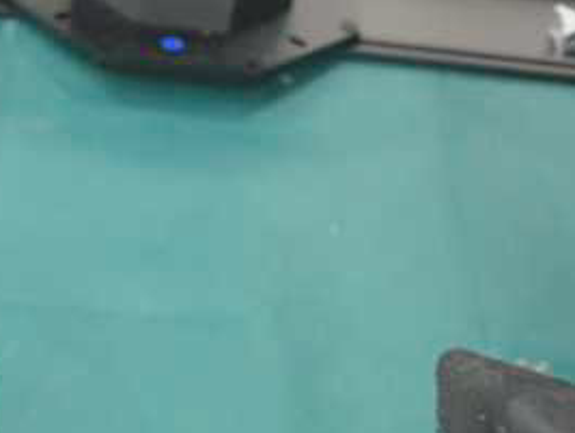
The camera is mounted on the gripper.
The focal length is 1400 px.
Distance from camera to pixel (472, 76) minus distance to pixel (274, 231): what is it?
About 11.8 cm.
Distance from camera to pixel (218, 89) minus distance to pixel (390, 315): what is it?
About 10.3 cm.
Find the distance between pixel (293, 70) and the camera.
About 73.2 cm.
Distance of pixel (9, 134) from camera < 40 cm? (Y/N)
N.
What's the range from the camera to pixel (571, 102)?
About 75.4 cm.
Between pixel (274, 231) and pixel (293, 70), how far is it?
About 12.4 cm.
